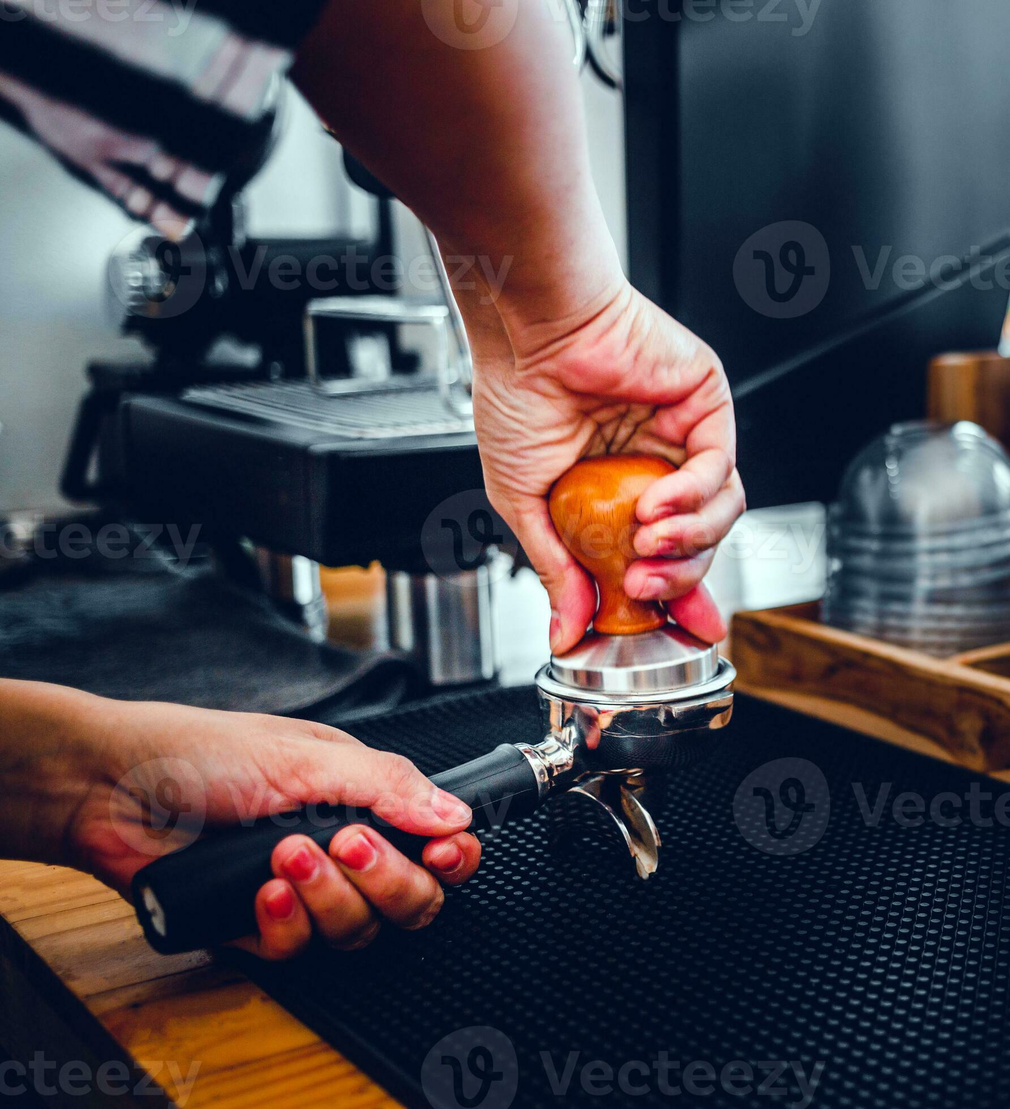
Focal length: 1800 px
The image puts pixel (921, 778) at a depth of 72.2 cm.
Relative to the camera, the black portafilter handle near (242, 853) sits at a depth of 58.1 cm.
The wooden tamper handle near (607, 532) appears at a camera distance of 63.9 cm.
